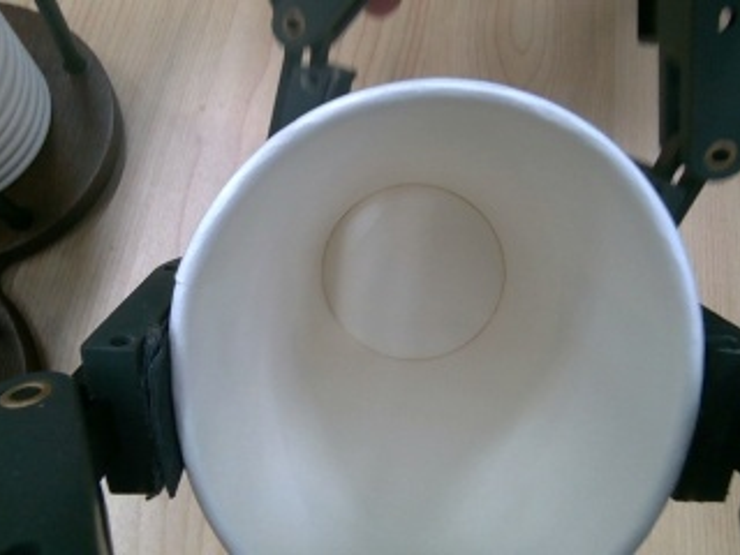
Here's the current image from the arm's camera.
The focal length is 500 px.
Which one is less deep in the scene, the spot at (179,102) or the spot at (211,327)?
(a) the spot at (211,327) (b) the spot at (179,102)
a
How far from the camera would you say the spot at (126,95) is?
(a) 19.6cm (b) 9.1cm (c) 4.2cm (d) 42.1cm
a
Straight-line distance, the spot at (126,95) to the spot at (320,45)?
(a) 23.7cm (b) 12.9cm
b
